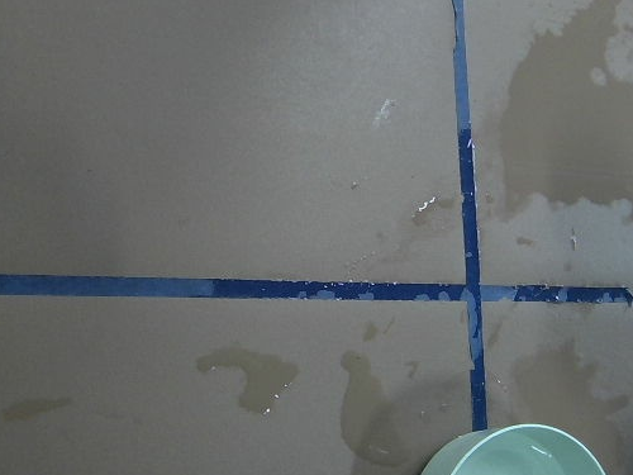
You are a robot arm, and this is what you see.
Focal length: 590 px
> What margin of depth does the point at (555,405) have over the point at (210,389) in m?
Approx. 0.070 m
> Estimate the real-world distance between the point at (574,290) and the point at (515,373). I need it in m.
Approx. 0.071 m
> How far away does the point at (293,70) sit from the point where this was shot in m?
Approx. 0.342 m
